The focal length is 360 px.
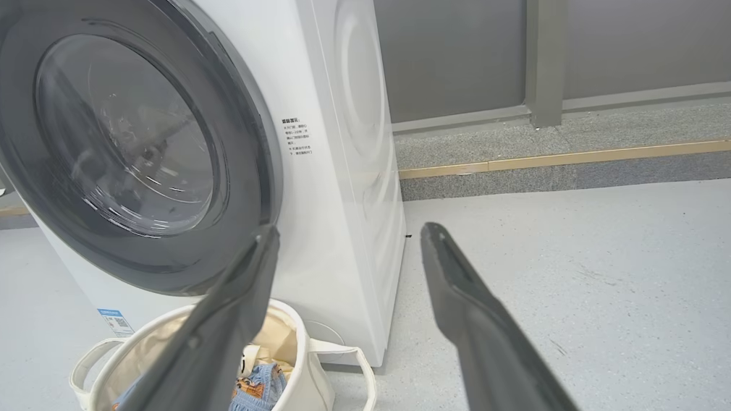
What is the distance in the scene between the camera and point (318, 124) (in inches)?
16.68

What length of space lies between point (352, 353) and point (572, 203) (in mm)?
818

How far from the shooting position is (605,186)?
3.488 feet

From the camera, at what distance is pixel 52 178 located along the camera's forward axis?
21.51 inches

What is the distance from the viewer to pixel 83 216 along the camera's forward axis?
1.855 ft

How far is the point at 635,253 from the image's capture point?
81.3 centimetres

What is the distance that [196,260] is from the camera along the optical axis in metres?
0.531

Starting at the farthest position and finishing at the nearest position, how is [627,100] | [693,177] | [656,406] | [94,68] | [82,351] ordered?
[627,100], [693,177], [82,351], [656,406], [94,68]

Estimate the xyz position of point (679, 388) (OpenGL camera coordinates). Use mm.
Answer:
(469, -274, -549)

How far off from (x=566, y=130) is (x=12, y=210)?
238.6 centimetres

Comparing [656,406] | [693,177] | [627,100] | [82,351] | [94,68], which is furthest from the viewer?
[627,100]

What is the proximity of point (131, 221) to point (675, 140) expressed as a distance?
52.45 inches

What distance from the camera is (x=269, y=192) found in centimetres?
44.6

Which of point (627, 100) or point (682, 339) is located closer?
point (682, 339)

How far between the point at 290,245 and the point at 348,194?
0.388 ft

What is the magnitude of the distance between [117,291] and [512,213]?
3.222 feet

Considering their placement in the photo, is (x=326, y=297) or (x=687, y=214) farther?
(x=687, y=214)

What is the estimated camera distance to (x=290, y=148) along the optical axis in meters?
0.445

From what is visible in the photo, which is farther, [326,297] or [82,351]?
[82,351]

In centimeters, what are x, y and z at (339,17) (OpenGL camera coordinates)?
(-3.9, 27.5, -50.0)

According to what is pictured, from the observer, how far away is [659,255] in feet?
2.597

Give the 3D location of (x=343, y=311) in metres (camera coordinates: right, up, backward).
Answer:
(-0.037, -0.168, -0.579)

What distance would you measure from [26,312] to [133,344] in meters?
0.854
